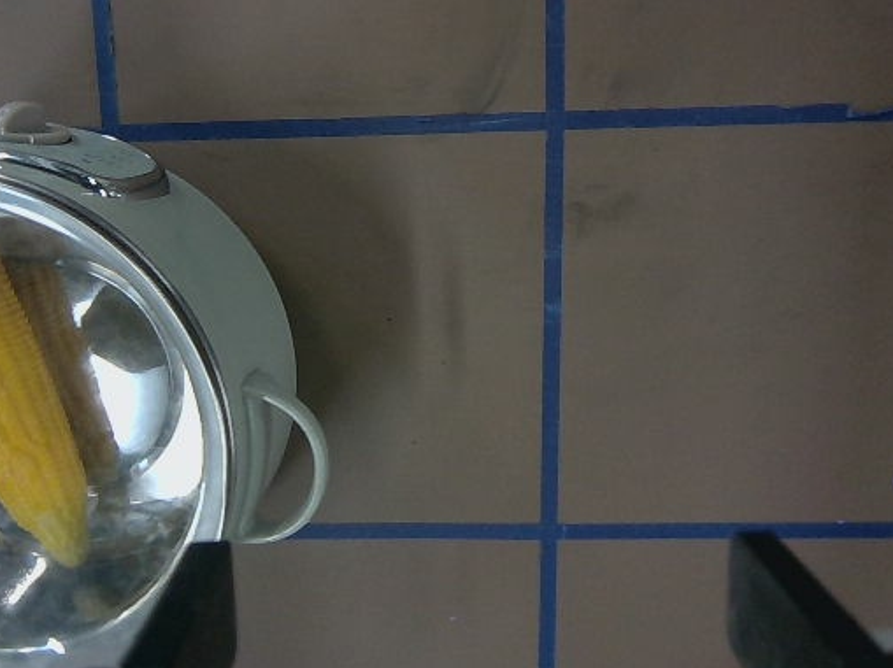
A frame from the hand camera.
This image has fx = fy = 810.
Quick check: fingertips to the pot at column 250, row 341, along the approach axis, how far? about 0.204 m
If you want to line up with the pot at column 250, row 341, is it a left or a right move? left
